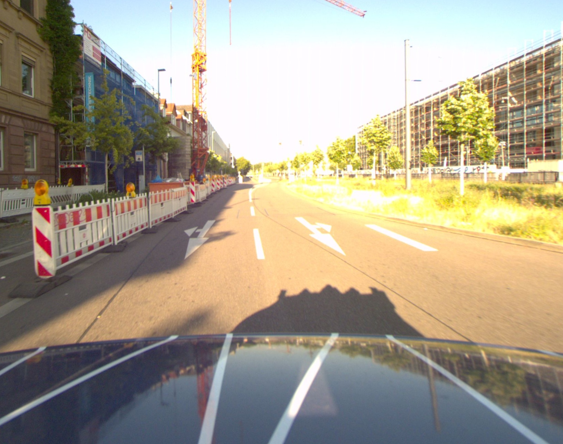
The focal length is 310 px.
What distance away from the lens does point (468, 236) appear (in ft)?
26.5

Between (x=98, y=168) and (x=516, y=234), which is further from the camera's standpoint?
(x=98, y=168)

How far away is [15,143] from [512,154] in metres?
70.5

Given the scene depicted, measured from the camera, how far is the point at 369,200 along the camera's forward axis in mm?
14895

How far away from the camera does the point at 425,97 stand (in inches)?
3171

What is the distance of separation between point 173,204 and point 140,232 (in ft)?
9.20

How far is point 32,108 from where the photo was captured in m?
12.6

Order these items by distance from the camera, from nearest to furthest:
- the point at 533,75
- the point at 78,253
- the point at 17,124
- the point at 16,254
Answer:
the point at 78,253 → the point at 16,254 → the point at 17,124 → the point at 533,75

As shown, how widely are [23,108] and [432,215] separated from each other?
56.1ft

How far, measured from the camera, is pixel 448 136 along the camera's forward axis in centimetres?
1552

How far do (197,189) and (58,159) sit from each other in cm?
782

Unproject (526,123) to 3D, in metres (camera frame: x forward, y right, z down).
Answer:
(54.38, 37.45, -15.96)

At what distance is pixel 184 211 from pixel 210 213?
1313 mm

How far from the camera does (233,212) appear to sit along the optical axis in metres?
13.5

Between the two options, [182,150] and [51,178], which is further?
[182,150]

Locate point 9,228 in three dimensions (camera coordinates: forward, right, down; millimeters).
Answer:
(8628, -8594, 283)

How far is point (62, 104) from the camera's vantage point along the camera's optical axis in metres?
14.4

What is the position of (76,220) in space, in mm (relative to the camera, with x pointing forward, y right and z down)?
(5021, -3630, -3)

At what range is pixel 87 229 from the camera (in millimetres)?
5356

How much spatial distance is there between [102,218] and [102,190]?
10.8 m

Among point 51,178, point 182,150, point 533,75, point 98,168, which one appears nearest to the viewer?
point 51,178

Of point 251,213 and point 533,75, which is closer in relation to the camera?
point 251,213

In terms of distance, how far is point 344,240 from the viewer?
314 inches
